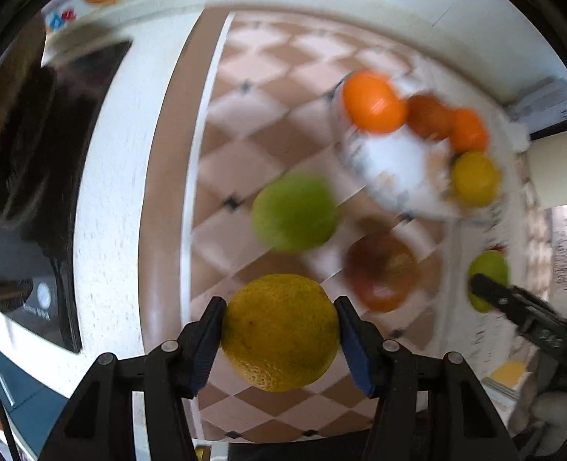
Say the depth of the spot at [439, 186]. Tell me briefly.
=> Its depth is about 21.1 cm.
How far from the camera would you say the spot at [141, 268] is? Tell me briefly.
=> Depth: 17.4 cm.
What's the depth to the red-brown apple at pixel [383, 271]? Tell me briefly.
=> It's about 14.3 cm away.
Are the camera and the spot at [457, 249] separated by more than 50 cm? Yes or no?
=> No
please estimate depth for the spot at [297, 334]
Tell me briefly.
=> 8.8 cm, roughly.
Is the spot at [295, 349] nearer than 10 cm to the camera or not? Yes or no?
=> Yes
